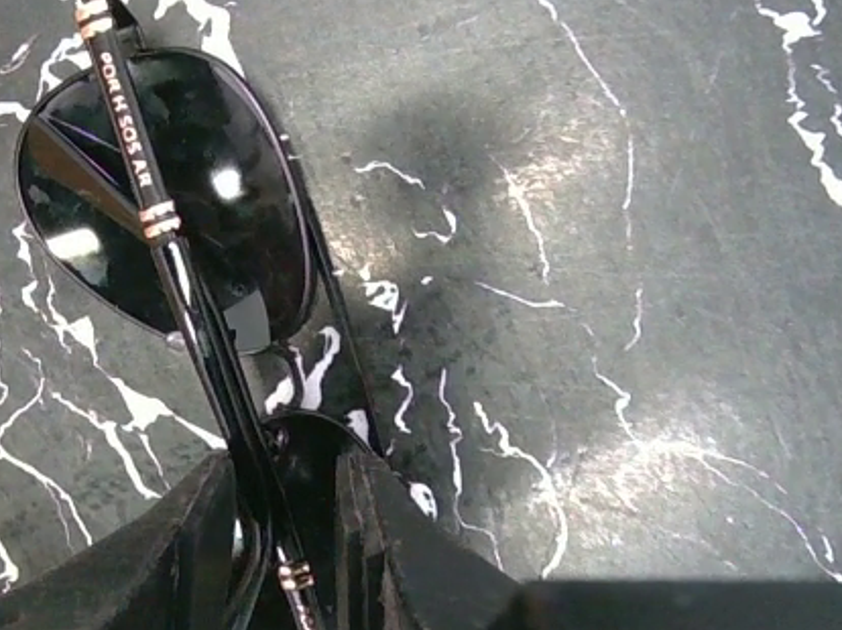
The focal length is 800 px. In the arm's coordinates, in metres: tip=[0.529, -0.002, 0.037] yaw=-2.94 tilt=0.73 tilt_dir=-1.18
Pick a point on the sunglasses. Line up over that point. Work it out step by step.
Sunglasses: pixel (163, 208)
Where the gripper would land: (293, 453)
Gap right in the picture ≈ -0.021 m
Gap up in the picture ≈ 0.047 m
Picture right, in the arm's axes = (cos(yaw), sin(yaw)) = (cos(-2.94), sin(-2.94)) = (-0.980, -0.200)
Picture up, in the arm's axes = (-sin(yaw), cos(yaw)) = (0.200, -0.980)
Move = gap right × picture right + gap up × picture up = -0.021 × (-0.980, -0.200) + 0.047 × (0.200, -0.980) = (0.030, -0.042) m
New position = tip + move = (0.529, -0.002) + (0.030, -0.042) = (0.559, -0.044) m
Distance to move = √(0.030² + (-0.042)²) = 0.052 m
Lined up before the move (within 0.02 m)? 0.052 ≥ 0.02, so no
